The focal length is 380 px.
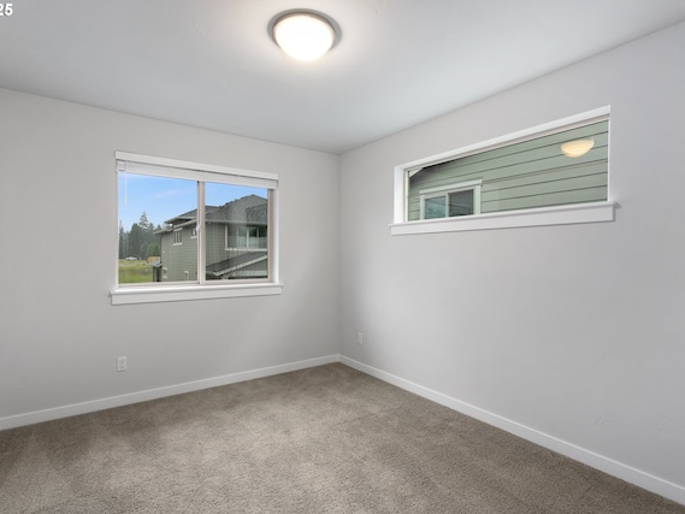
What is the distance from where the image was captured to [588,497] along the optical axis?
195 cm

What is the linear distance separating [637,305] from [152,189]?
371 cm

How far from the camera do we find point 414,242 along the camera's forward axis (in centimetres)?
345

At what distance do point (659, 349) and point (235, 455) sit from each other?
8.23ft

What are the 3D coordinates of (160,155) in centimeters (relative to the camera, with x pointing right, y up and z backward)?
(-159, 89, -329)

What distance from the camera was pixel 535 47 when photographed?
84.6 inches

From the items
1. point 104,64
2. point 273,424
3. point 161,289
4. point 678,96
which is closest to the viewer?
point 678,96

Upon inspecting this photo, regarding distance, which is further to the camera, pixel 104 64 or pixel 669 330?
pixel 104 64

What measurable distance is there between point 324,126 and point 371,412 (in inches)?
99.4

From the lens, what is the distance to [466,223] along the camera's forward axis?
2981 millimetres

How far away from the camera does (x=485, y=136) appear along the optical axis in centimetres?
284

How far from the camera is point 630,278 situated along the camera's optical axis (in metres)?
2.10

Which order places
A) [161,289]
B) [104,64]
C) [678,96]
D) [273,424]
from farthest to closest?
1. [161,289]
2. [273,424]
3. [104,64]
4. [678,96]

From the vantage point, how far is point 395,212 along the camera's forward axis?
367cm

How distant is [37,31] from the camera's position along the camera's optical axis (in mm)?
2011

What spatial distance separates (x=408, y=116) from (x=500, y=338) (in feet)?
6.41

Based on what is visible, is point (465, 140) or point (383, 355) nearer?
point (465, 140)

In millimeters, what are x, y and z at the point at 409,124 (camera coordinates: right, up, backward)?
(614, 1205, -3415)

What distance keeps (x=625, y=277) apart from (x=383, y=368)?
2303 mm

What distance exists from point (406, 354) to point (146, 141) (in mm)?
2991

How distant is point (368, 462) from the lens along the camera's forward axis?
2.29 metres

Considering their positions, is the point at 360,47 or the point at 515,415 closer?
the point at 360,47

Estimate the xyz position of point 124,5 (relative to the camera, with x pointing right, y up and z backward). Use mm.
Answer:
(-1041, 1203, -1798)
